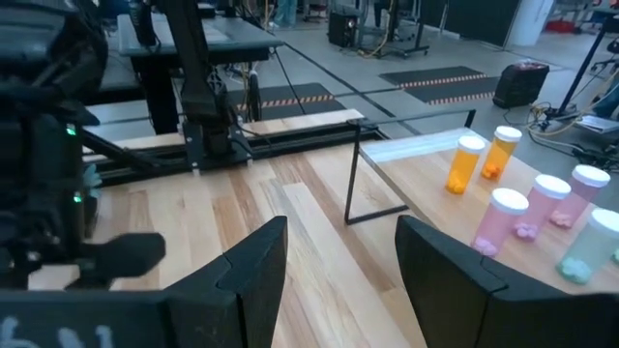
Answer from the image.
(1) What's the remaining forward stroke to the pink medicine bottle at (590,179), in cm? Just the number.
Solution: 16.8
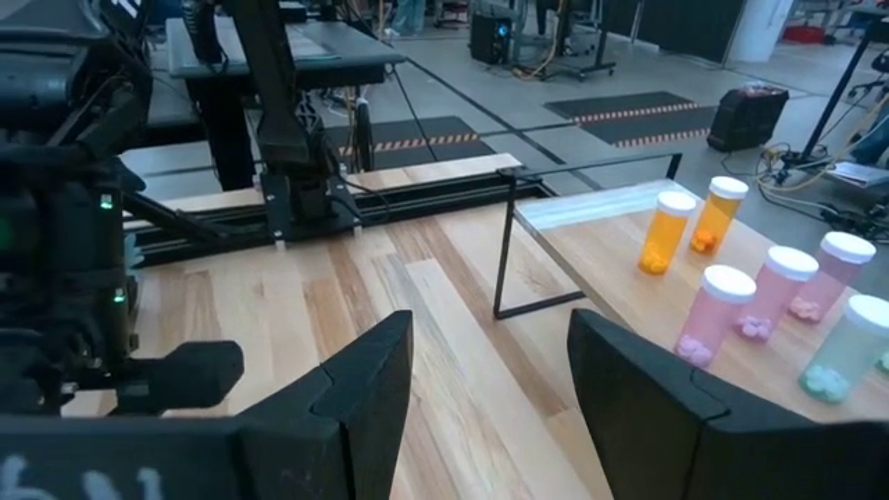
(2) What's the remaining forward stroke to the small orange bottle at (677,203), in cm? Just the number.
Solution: 22.1
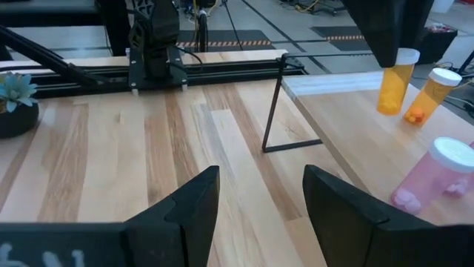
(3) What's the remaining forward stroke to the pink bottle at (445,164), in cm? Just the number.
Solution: 4.1
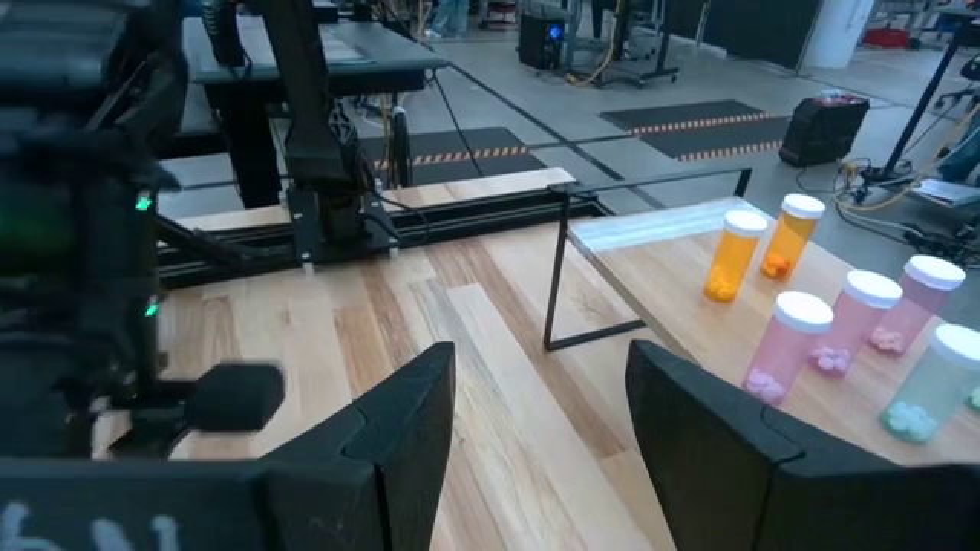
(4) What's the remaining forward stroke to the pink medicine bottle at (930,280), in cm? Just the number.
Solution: 16.9
